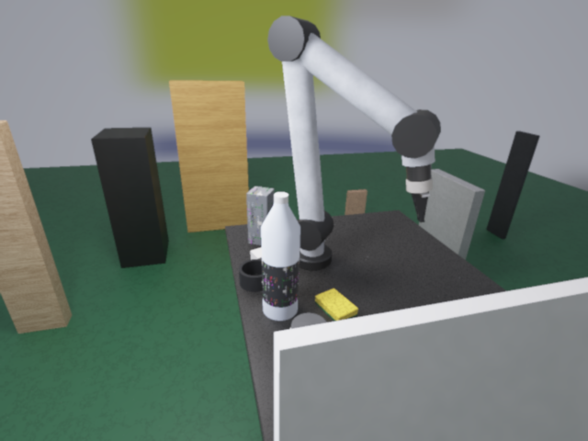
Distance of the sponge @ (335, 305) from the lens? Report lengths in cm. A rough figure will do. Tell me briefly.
Estimated at 84 centimeters.
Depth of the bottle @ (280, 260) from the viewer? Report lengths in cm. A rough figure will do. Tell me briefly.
Close to 75 centimeters.
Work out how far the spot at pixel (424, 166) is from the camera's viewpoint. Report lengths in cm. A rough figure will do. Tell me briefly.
Its depth is about 79 centimeters.
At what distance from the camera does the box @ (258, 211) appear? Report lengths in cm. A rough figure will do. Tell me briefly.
The camera is 109 centimeters from the box @ (258, 211).
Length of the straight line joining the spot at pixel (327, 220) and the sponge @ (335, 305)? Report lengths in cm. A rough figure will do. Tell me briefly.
About 28 centimeters.
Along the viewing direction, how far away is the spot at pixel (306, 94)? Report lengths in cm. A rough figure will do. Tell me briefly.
85 centimeters.
